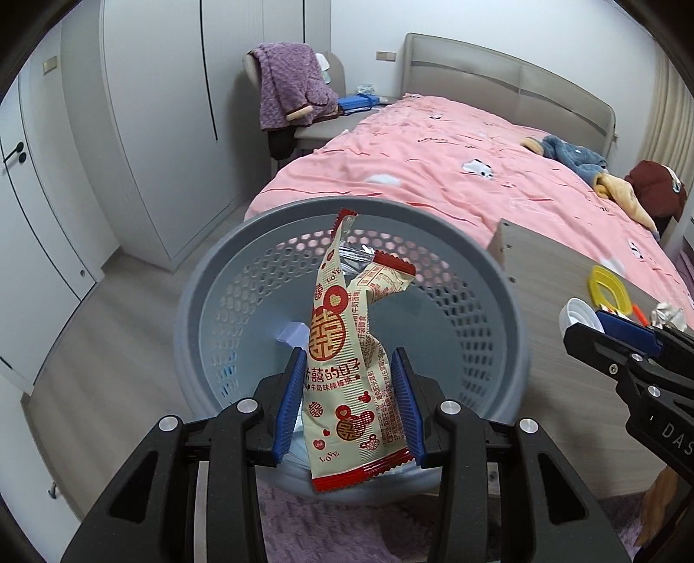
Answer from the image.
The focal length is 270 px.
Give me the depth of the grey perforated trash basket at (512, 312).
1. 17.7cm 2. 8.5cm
1
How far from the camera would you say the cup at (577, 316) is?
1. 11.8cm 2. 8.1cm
1
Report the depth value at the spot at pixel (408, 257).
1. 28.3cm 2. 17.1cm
1
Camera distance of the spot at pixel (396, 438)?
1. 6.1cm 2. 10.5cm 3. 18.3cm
2
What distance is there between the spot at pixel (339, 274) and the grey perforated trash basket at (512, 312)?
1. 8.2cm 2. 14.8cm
2
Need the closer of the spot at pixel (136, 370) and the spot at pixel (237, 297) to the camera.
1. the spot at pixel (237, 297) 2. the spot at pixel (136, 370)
1
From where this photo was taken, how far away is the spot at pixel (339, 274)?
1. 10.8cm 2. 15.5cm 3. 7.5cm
1
